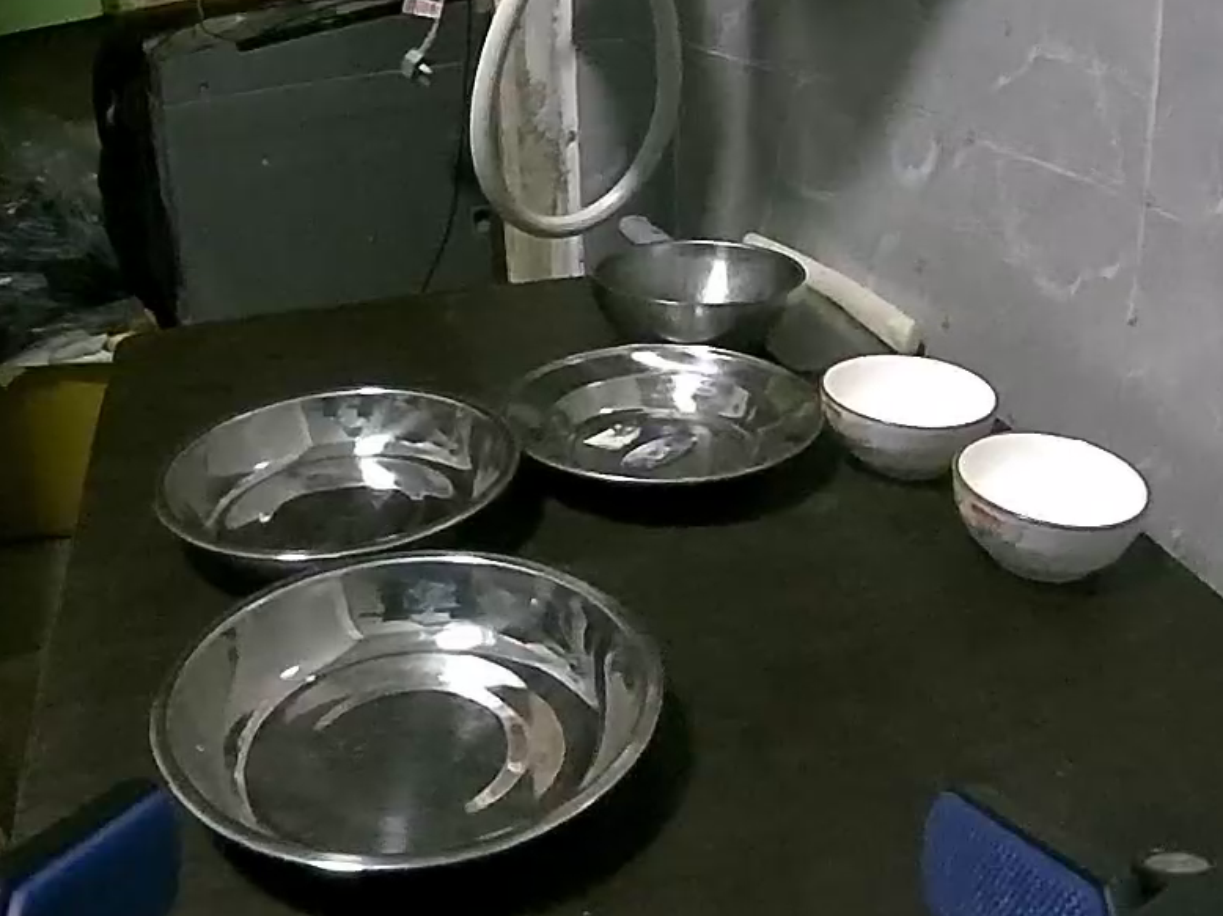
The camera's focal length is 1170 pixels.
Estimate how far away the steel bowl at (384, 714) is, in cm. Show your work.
True size ≈ 17.0 cm
Edges: (153, 748), (662, 676)
Size in the image = √((662 − 153)² + (748 − 676)²) = 514 px
Depth = focal length × true size ÷ size in the image = 1170 × 17.0 ÷ 514 = 38.7 cm
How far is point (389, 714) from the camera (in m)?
0.41
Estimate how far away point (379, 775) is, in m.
0.39
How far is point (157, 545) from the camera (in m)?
0.54
